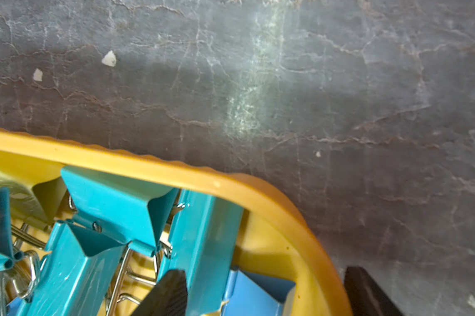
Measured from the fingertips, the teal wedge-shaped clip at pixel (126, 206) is 0.071 m away.
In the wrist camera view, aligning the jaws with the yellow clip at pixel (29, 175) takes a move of 0.117 m to the left and 0.006 m up.
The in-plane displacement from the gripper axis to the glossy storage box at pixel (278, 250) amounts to 0.008 m to the right and 0.025 m down.
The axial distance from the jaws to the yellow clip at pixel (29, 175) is 0.052 m.
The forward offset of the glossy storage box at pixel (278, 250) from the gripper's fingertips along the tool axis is 0.037 m.
